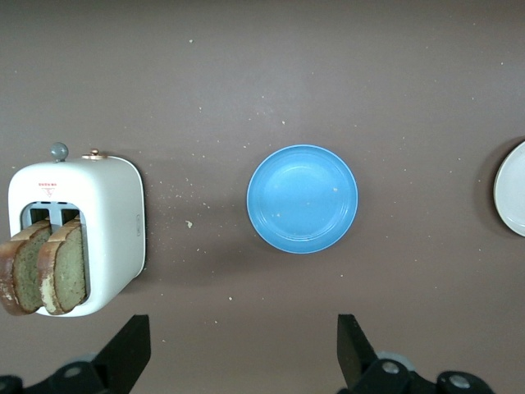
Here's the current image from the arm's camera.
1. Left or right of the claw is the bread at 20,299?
Left, I think.
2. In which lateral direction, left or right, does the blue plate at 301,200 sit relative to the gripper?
I'm going with right.
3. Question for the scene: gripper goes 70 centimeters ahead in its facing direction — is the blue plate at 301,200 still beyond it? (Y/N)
N
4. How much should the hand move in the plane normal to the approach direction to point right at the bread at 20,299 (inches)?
Move the gripper 11.3 inches to the left and 3.0 inches down.
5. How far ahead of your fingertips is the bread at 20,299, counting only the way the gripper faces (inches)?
Looks like 8.4 inches.
